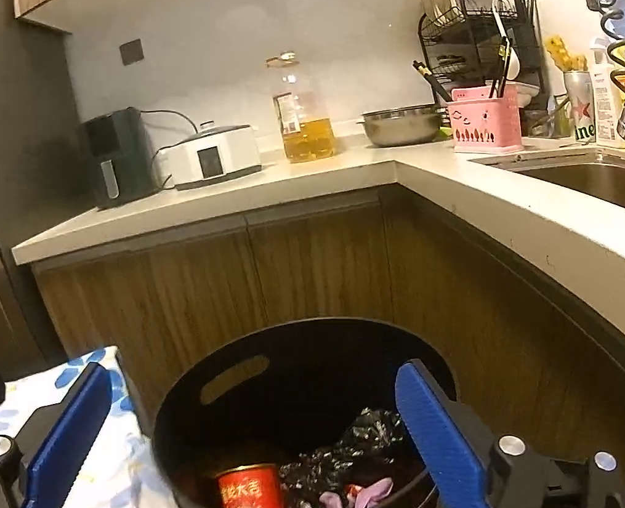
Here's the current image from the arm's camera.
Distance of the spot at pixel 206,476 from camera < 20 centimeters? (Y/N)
N
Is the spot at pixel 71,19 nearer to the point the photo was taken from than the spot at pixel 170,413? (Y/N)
N
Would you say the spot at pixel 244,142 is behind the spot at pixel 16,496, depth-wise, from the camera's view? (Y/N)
Y
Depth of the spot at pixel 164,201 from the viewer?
85.7 centimeters or so.
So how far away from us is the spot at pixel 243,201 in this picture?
About 77.9 centimeters.
